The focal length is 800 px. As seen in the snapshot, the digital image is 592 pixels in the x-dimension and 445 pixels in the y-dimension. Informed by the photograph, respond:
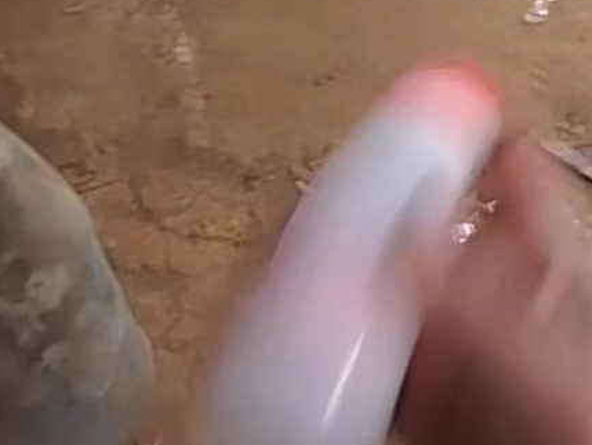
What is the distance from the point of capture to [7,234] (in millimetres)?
446

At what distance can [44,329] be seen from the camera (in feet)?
1.608

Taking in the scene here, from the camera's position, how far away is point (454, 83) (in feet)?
0.714

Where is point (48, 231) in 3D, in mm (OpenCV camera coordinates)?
(-139, 4, 471)

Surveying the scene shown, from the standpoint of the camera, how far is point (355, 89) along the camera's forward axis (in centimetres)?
100.5

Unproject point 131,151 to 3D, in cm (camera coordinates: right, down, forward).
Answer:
(-19.3, -8.7, 97.8)

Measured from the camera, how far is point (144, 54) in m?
1.054

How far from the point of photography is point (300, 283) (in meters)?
0.185

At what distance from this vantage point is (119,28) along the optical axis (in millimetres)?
1094

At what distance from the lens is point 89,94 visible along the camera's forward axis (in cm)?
101.6

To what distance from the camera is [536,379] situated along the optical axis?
0.181 metres

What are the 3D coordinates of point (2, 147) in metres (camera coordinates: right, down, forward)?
(-0.155, -0.041, 0.443)
